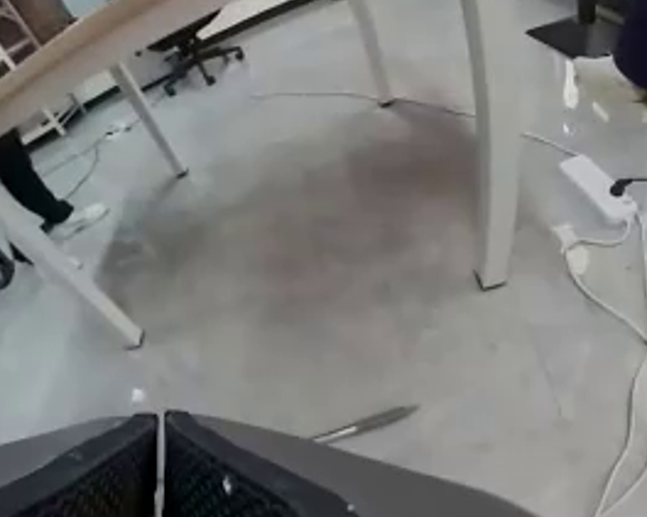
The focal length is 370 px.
Euclidean the handle seen at (368,420)–the surface at (378,224) (meters): 0.5
lens-to-handle seen at (368,420) distance (meters): 0.7
measured distance the surface at (140,211) to the surface at (290,20) (meters): 2.2
point-to-point distance the surface at (204,376)–the surface at (64,20) (meters): 3.6
distance camera to the surface at (140,211) (meters): 1.4
closest to lens, the surface at (466,407) or the surface at (378,224): surface at (466,407)
Distance (the surface at (447,74), the surface at (466,407)) (meters): 1.3
